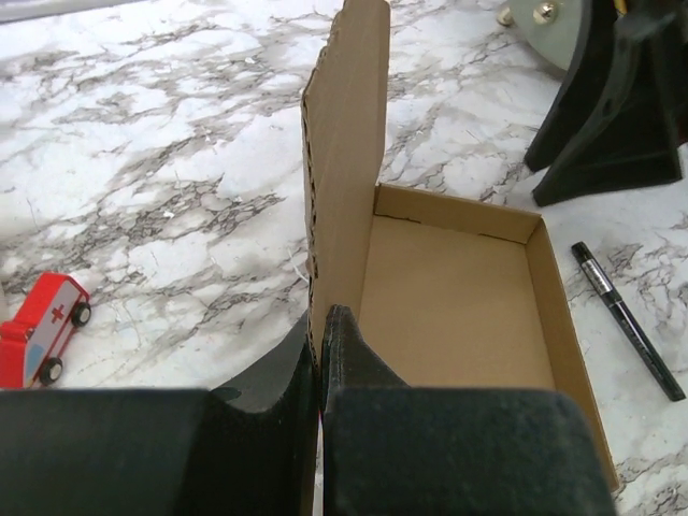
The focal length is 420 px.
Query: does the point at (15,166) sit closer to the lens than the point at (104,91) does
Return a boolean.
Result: True
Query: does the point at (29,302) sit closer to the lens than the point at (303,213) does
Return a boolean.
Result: True
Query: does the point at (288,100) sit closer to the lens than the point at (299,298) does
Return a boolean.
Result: False
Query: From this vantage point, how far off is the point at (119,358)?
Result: 0.27 m
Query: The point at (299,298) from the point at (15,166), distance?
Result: 0.26 m
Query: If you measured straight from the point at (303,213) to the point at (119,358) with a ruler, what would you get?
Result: 0.17 m
